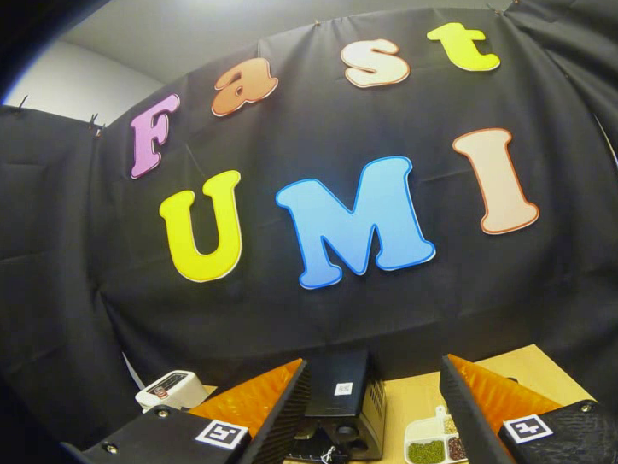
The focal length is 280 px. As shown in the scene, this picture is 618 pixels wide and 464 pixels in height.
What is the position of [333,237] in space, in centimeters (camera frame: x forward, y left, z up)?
(65.5, -5.8, -1.4)

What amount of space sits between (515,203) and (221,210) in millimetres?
761

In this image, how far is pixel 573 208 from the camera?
45.7cm

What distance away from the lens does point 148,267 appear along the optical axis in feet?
2.596

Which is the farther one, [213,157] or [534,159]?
[213,157]

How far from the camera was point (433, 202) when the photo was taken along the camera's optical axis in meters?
0.590

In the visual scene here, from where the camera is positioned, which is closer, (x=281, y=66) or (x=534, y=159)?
(x=534, y=159)

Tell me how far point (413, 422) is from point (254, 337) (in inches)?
18.94

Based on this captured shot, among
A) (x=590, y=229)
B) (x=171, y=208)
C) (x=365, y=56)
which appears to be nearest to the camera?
(x=590, y=229)

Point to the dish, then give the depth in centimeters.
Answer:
(436, 441), 31.8 centimeters

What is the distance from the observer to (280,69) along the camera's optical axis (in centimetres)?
69.6

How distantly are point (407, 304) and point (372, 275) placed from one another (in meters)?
0.120

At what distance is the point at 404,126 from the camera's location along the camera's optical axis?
1.996ft

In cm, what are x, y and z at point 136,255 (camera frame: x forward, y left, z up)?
(80.6, 60.7, -7.4)

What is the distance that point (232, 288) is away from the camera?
0.718m

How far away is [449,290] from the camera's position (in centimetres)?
57.9

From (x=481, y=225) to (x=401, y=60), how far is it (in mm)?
577

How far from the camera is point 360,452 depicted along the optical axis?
1.028ft

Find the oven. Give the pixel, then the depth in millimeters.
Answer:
[349,401], 353 millimeters
